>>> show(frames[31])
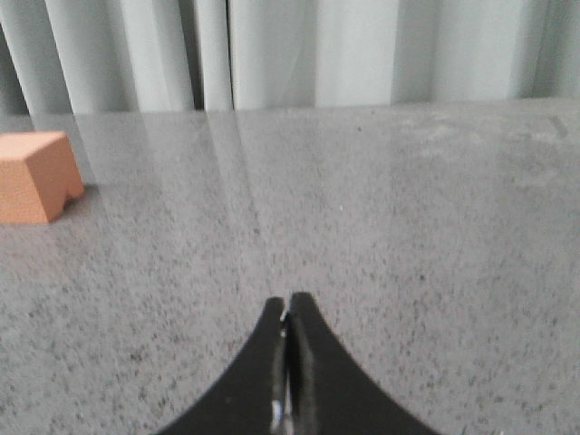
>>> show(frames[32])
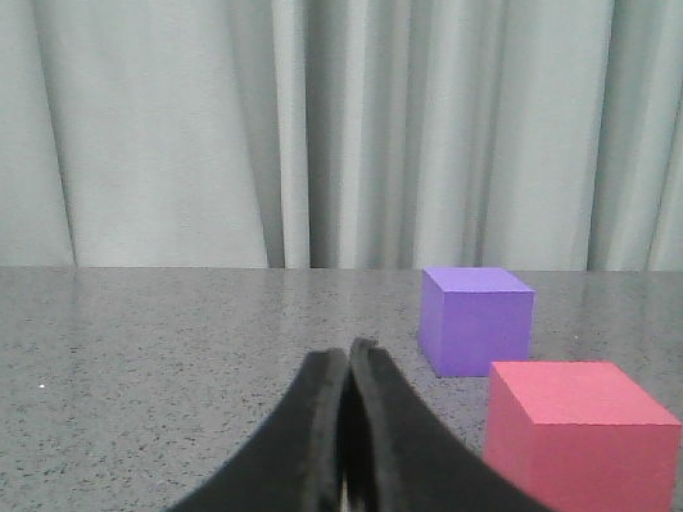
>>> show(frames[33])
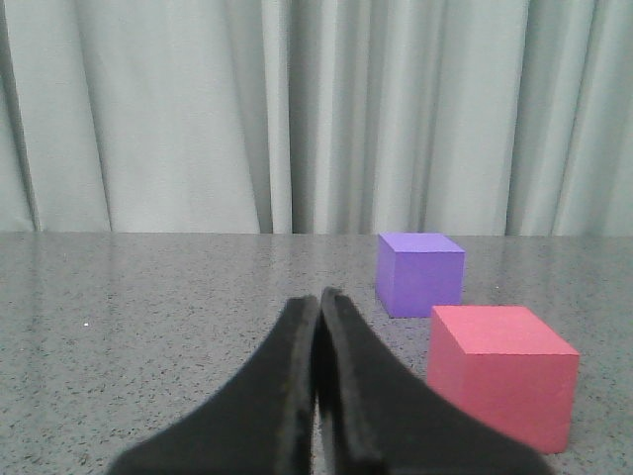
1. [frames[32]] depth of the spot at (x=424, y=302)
It's 46.1 centimetres away.
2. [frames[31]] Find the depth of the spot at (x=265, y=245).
32.2 centimetres or so.
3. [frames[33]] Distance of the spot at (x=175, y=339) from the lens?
37.0 centimetres, roughly.
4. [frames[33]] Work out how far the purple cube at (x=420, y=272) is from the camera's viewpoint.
Depth: 41.1 centimetres.
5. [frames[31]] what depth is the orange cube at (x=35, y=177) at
35.3 centimetres or so.
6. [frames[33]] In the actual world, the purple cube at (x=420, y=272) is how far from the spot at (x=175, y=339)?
Roughly 20.5 centimetres.
